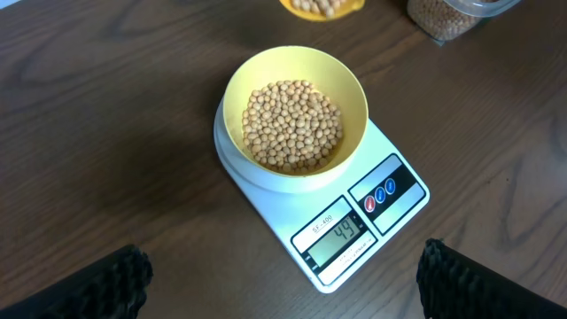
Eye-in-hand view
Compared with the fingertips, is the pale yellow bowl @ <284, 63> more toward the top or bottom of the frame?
top
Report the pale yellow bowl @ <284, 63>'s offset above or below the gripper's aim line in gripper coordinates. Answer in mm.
up: 35 mm
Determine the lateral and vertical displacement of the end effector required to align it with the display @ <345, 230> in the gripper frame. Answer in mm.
right: 58 mm / down: 107 mm
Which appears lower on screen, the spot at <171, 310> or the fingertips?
the spot at <171, 310>
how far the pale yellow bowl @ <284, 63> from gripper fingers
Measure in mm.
211 mm
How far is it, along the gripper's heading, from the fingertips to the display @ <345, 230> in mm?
143 mm
